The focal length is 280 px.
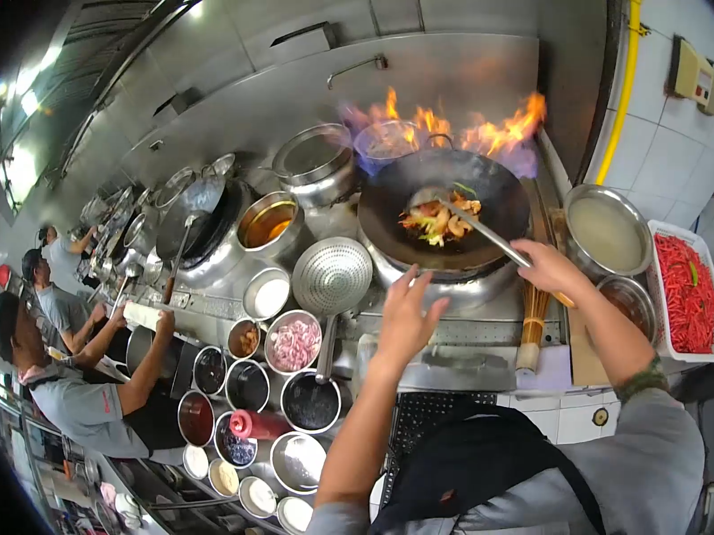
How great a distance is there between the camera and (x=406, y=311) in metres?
0.39

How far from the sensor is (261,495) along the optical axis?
21.40 inches

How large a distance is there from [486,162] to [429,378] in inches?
24.65

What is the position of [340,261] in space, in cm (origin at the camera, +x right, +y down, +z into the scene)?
(-5.0, -1.7, 83.3)

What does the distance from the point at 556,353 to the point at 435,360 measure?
0.989 ft

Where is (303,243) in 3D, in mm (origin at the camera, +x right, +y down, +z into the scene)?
(-168, -76, 849)

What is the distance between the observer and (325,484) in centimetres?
28.6

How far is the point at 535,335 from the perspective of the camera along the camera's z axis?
20.17 inches

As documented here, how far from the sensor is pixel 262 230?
0.89 meters

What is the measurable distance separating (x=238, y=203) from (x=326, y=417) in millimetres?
888

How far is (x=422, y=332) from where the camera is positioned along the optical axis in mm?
388

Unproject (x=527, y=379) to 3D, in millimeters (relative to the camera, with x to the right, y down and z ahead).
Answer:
(381, 257, 498)

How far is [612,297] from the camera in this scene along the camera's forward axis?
0.43m

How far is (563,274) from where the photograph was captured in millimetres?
340

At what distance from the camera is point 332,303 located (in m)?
0.78

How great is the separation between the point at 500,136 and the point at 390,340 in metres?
0.71
